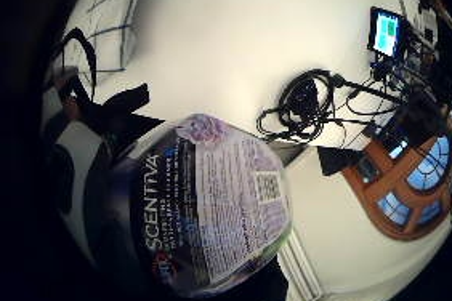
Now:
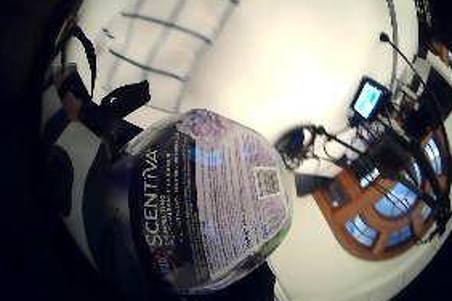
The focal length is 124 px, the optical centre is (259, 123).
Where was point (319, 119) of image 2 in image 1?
[331, 60]
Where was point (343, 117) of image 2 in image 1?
[362, 63]
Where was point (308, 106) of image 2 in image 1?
[307, 38]
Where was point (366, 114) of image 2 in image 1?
[389, 51]
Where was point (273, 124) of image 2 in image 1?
[261, 69]
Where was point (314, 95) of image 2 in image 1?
[311, 20]
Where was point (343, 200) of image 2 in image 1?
[374, 175]
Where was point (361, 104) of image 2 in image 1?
[380, 41]
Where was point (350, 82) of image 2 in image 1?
[356, 8]
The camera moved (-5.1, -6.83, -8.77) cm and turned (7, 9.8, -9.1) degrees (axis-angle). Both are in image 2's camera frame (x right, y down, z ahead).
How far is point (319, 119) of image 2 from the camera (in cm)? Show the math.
Same point in image 1: (331, 60)
Lens distortion: too large to triangulate
Estimated depth ≈ 34.1 cm
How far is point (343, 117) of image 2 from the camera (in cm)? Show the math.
Same point in image 1: (362, 63)
Lens distortion: too large to triangulate
Estimated depth ≈ 38.1 cm
